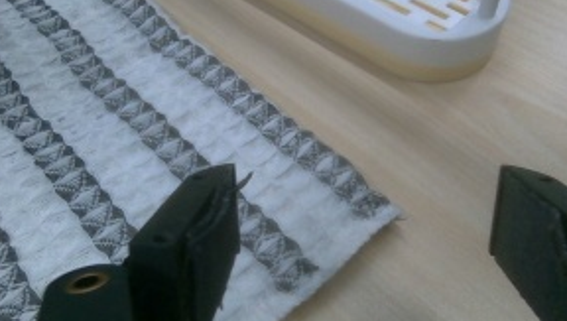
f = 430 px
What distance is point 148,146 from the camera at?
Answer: 18.0cm
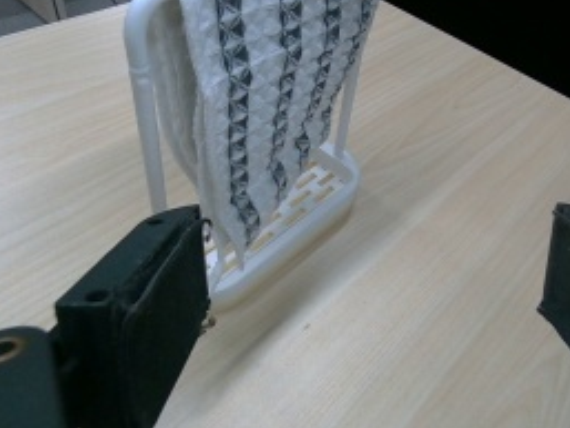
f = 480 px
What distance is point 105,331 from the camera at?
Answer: 6.6cm
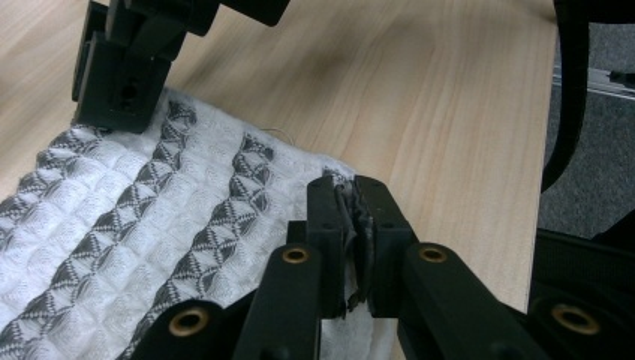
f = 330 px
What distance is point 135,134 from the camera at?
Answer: 12.8cm
